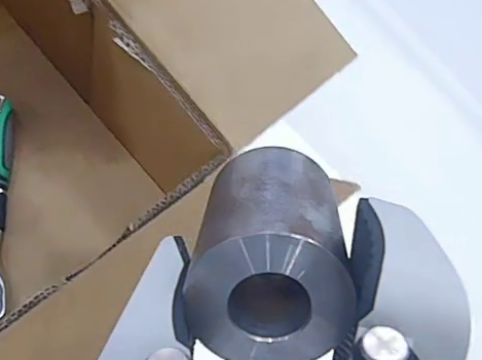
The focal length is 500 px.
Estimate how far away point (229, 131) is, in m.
0.351
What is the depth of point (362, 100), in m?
1.426
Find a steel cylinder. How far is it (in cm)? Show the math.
Location: (270, 291)
Edges: (187, 275), (344, 243)
Size in the image = sqrt((344 - 187)^2 + (275 - 243)^2) = 160 px
Real size ≈ 3.5 cm
Distance from the camera = focal length * real size / size in the image = 500 * 3.5 / 160 = 10.9 cm
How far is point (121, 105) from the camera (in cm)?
42.6
